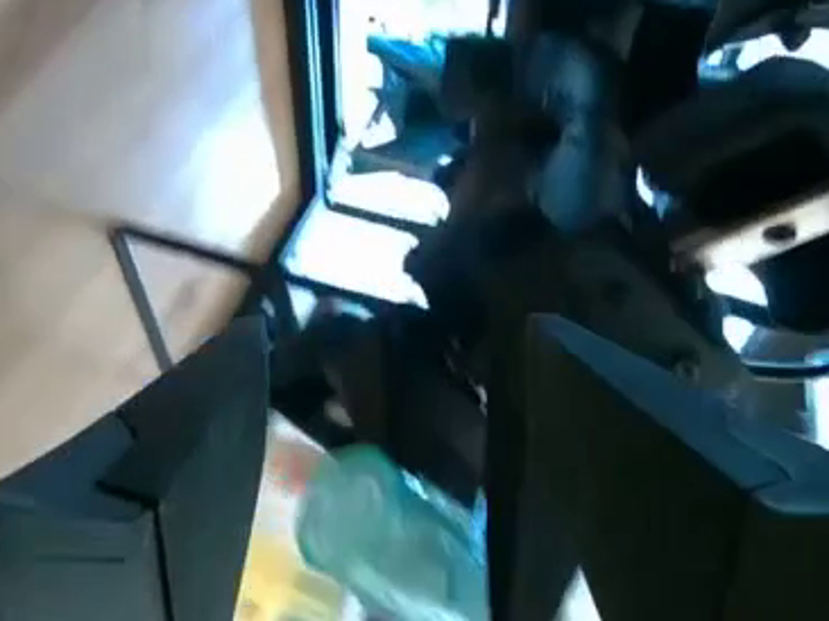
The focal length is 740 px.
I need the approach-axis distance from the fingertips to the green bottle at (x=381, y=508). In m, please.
about 0.069 m

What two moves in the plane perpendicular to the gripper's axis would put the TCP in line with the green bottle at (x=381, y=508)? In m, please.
0.001 m right, 0.094 m down

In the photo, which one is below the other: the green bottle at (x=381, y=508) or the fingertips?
the green bottle at (x=381, y=508)

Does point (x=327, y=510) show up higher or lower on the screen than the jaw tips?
lower

